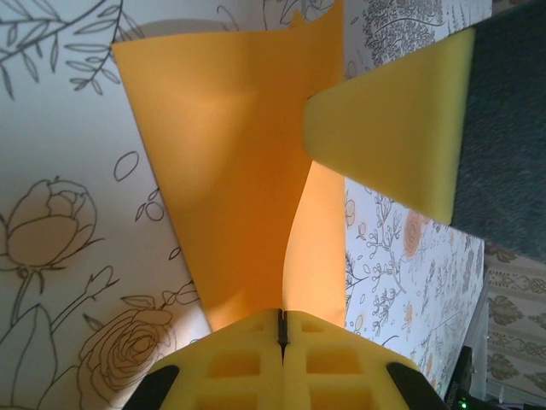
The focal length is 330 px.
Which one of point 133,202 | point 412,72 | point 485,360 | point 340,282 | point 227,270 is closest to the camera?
point 412,72

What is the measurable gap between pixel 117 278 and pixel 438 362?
1.250 feet

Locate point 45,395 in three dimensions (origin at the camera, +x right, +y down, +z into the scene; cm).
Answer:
(-5.0, 4.1, 7.1)

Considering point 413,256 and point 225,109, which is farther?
point 413,256

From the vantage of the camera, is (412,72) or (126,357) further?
(126,357)

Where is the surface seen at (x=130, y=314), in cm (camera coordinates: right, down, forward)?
(-3.7, 2.8, 8.5)

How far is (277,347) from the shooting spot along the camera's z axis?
2.76 inches

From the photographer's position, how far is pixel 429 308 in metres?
0.311

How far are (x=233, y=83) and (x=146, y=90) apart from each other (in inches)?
1.09

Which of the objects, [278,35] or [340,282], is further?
[340,282]

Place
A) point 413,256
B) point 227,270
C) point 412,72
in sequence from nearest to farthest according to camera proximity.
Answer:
point 412,72, point 227,270, point 413,256

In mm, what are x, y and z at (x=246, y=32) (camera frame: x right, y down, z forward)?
(-9, -54, 103)

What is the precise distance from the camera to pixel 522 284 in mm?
596

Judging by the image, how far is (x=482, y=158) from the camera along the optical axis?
60mm

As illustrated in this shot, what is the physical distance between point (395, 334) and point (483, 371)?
555 mm

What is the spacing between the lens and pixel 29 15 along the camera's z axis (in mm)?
64

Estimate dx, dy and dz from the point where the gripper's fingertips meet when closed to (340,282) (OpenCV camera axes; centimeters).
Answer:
(3.0, 0.3, 6.7)

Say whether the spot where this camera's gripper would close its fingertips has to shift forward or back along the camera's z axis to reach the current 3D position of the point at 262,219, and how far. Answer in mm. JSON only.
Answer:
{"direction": "forward", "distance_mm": 20}

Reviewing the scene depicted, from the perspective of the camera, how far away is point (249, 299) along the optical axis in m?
0.114

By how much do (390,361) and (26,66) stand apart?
0.091m

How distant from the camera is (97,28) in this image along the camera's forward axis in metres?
0.073

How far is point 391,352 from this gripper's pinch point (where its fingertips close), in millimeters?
34

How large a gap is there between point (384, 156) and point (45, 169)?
0.070m

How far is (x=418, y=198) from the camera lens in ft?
0.217

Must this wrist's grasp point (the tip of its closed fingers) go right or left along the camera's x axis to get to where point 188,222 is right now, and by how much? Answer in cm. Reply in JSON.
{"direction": "left", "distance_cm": 2.7}

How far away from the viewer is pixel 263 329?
0.259ft

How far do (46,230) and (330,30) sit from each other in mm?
130
